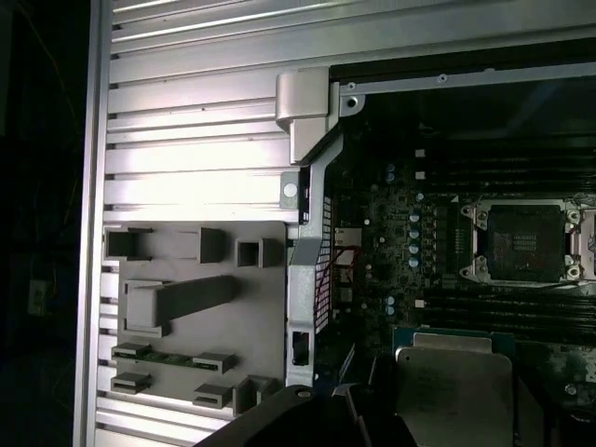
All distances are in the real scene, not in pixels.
The spot at <301, 361> from the spot at <473, 311>, distance? 17.0 centimetres.
Which one is more distant from the lens: the spot at <260, 244> or the spot at <88, 139>? The spot at <88, 139>.
How far is the spot at <300, 366> from where the picture was taken? 20.1 centimetres.
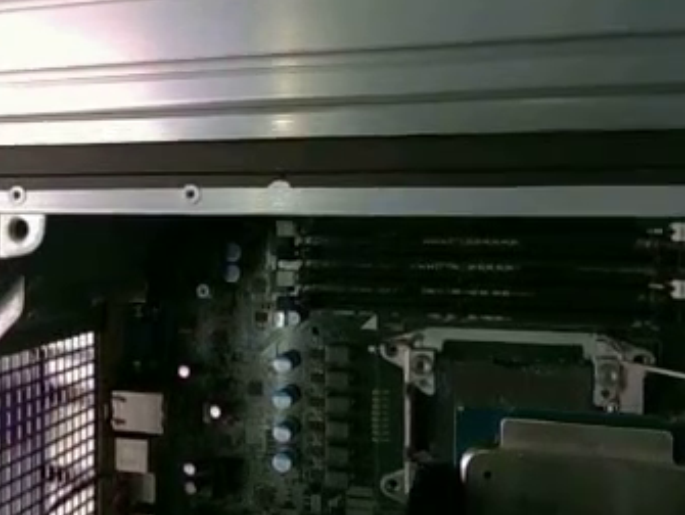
The spot at <393, 289> from the spot at <164, 395>, distance? 9.6 centimetres.
How far is the spot at <651, 68> from where the picture was taken? 31.1 centimetres.
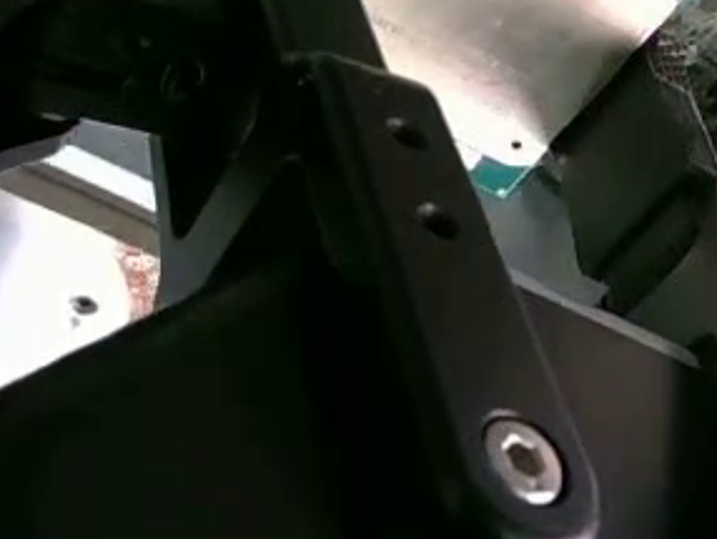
The spot at <565, 480> from the spot at <397, 359>, distance? 1.4 centimetres.
How far is the spot at <412, 329> from where the picture was taken? 7.3 centimetres.
